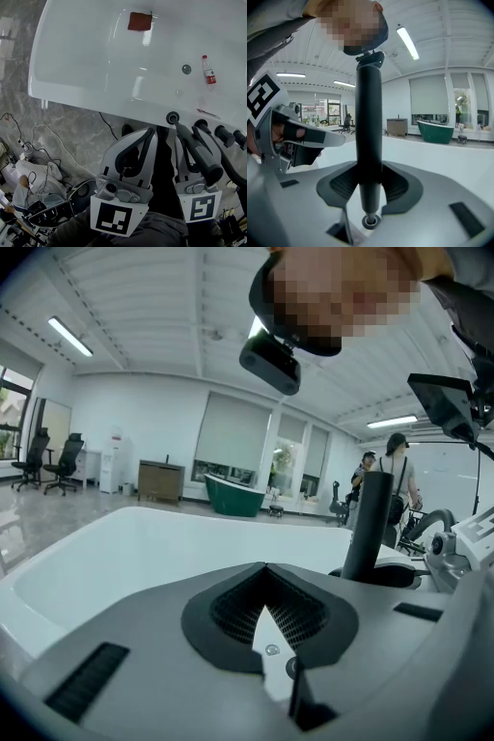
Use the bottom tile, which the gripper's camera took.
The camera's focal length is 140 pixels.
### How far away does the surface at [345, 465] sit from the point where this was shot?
3.76 m.

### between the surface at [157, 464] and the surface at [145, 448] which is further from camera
The surface at [145, 448].

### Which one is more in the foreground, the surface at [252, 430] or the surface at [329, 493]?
The surface at [252, 430].

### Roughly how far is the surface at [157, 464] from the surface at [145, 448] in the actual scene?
0.80 m.

